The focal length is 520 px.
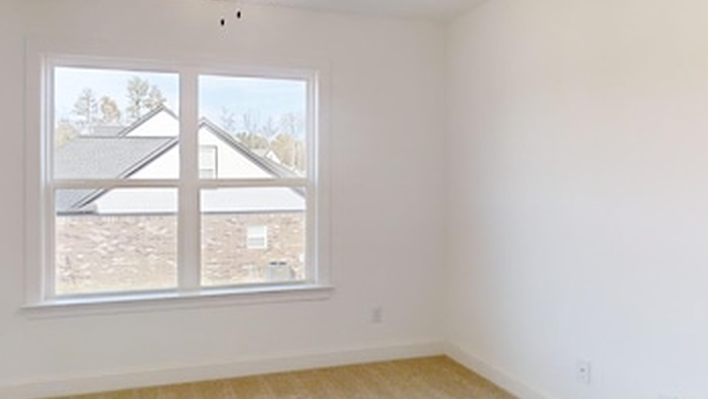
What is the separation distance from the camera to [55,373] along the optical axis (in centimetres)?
293

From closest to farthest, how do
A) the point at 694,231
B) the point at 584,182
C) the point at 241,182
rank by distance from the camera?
the point at 694,231 → the point at 584,182 → the point at 241,182

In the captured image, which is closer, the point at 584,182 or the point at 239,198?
the point at 584,182

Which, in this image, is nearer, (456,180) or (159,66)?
(159,66)

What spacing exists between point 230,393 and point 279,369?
48cm

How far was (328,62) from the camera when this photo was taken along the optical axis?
12.3 feet

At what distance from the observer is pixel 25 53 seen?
2.90 meters

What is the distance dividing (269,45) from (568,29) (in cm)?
181

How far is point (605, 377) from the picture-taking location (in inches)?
111

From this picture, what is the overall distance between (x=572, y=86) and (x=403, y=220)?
146cm

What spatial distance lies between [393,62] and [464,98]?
1.91ft

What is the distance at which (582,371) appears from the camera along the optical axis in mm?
2960

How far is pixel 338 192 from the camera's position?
3.78 m

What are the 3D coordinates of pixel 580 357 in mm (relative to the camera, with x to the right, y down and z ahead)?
(1204, 868, 2979)

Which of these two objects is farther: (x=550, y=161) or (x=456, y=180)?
(x=456, y=180)

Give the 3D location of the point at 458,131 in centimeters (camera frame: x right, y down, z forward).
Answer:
(74, -49, 401)

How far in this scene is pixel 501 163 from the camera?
11.8 feet

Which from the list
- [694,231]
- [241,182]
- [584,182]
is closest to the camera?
[694,231]

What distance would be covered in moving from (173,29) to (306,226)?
1618 mm

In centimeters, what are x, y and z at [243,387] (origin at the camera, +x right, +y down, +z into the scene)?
(-73, 122, 322)

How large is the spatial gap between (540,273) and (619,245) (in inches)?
22.6

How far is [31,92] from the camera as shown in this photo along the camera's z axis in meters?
2.91

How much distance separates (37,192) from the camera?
2.92 metres
